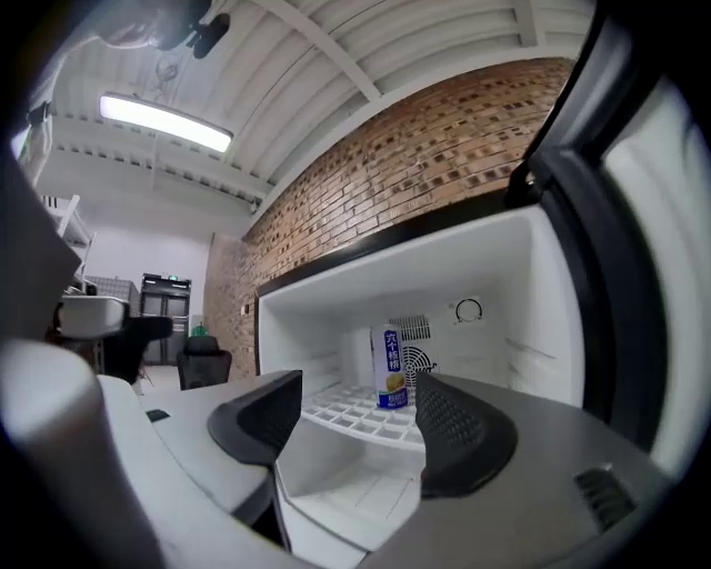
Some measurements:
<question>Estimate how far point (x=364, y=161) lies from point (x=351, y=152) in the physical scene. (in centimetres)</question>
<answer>About 19.4 cm, straight-line.</answer>
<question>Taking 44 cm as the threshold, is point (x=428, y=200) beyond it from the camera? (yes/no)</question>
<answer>Yes.</answer>
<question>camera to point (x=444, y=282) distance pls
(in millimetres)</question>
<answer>Approximately 227 mm.</answer>
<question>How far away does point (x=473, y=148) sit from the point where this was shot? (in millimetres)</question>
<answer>Its depth is about 501 mm.</answer>
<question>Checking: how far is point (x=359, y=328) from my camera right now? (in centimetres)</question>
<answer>Maybe 39.5 cm.</answer>
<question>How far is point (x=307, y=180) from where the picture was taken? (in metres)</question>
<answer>1.208 m, roughly.</answer>
